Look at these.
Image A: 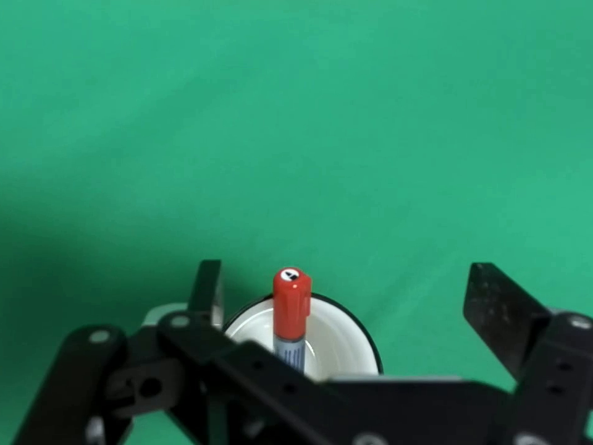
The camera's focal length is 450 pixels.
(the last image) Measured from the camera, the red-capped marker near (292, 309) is 227 millimetres away.
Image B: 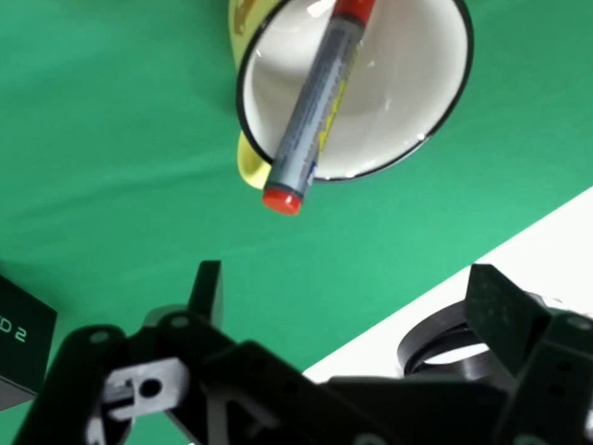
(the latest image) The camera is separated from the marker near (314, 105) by 175 millimetres.
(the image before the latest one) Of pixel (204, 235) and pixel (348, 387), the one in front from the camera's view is pixel (348, 387).
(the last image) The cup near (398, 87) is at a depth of 203 millimetres.
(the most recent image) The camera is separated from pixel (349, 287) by 458 millimetres.
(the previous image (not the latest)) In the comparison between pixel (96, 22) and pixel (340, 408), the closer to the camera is pixel (340, 408).
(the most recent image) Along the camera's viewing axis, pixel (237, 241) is 374 millimetres out.
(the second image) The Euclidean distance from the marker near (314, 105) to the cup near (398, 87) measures 49 millimetres.
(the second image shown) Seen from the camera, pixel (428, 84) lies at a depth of 194 millimetres.
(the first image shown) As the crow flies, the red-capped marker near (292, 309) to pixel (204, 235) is 121 millimetres.
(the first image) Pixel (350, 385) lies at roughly 95 millimetres from the camera.
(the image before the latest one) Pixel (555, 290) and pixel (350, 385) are 349 millimetres apart.
